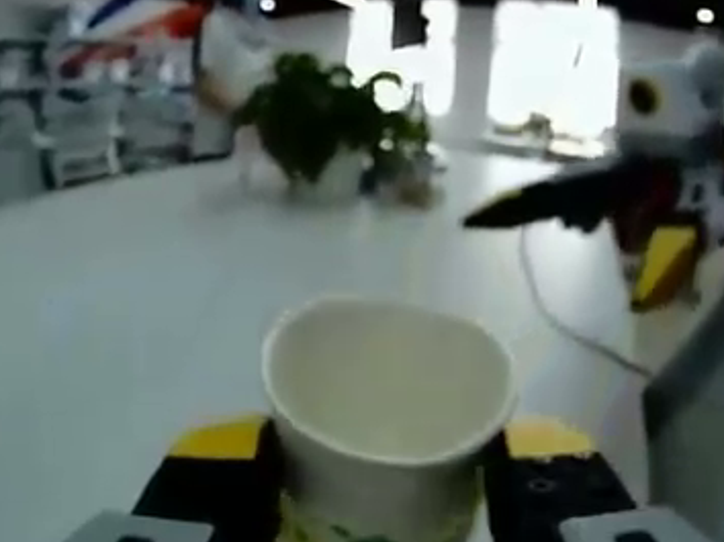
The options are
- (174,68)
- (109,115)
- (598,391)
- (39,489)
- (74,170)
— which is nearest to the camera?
(39,489)

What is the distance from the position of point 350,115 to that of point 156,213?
40.3 cm

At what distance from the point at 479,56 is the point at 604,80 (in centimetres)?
158.8

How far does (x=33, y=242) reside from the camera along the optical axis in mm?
554

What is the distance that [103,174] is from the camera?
2.456 metres

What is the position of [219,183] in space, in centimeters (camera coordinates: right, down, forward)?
(-35.4, -21.4, 102.5)

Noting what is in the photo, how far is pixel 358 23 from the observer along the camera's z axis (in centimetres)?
541.1

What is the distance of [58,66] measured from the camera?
3.595m

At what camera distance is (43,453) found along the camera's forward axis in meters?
0.212

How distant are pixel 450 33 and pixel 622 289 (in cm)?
536.4

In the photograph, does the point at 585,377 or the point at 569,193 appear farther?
the point at 585,377

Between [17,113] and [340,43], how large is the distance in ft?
14.413

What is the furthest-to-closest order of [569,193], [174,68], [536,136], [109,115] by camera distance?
[174,68] > [536,136] > [109,115] > [569,193]

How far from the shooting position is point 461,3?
4.671 m

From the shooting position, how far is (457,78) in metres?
5.005

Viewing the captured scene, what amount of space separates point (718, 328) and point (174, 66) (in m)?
6.051

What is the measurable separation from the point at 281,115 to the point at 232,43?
857mm

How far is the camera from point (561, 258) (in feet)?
2.028

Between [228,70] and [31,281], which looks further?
[228,70]

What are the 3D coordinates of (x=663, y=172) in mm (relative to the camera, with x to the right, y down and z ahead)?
(201, -61, 234)

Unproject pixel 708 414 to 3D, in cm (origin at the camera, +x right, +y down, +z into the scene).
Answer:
(27.4, 12.2, 25.2)

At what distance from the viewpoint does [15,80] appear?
3.187 meters

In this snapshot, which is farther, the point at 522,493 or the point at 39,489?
the point at 39,489
